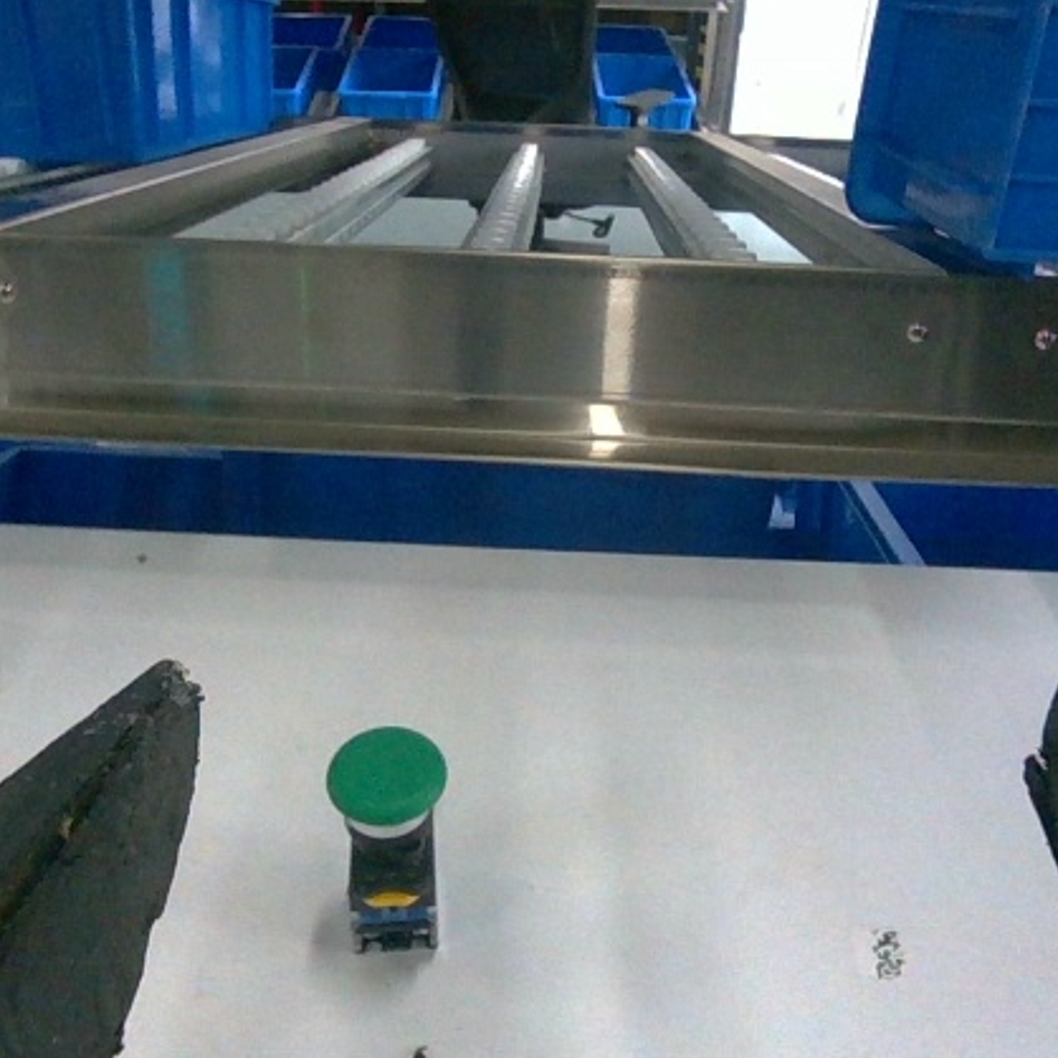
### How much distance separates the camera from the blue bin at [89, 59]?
About 880 mm.

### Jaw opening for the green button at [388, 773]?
About 37 mm.

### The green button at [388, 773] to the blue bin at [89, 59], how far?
About 800 mm.

